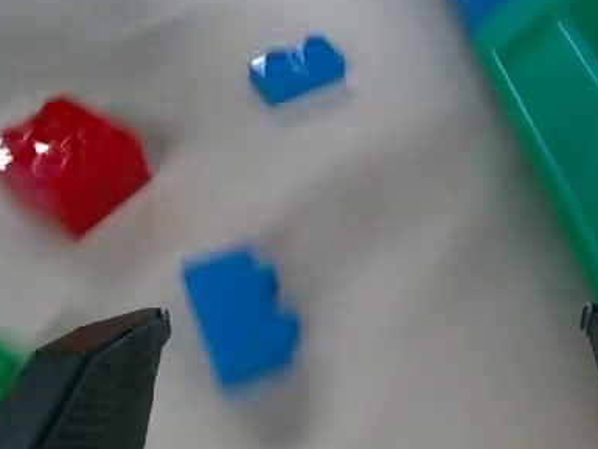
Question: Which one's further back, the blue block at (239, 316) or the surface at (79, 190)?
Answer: the surface at (79, 190)

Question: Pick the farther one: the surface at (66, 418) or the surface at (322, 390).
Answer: the surface at (322, 390)

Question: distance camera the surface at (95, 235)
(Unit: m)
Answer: about 0.186 meters

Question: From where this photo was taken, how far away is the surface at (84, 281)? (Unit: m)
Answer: about 0.176 meters

